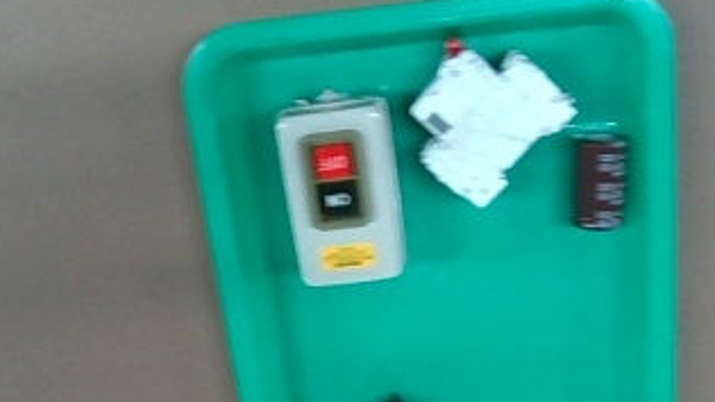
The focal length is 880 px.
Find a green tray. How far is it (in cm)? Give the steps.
Location: (520, 332)
Edge pixels: (218, 286), (674, 245)
Size in the image = √((674 - 218)² + (286 - 245)²) = 458 px
Real size ≈ 26.5 cm
Distance = focal length × real size / size in the image = 880 × 26.5 / 458 = 50.9 cm
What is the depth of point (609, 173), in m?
0.484
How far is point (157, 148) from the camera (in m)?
0.524
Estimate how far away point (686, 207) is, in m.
0.517
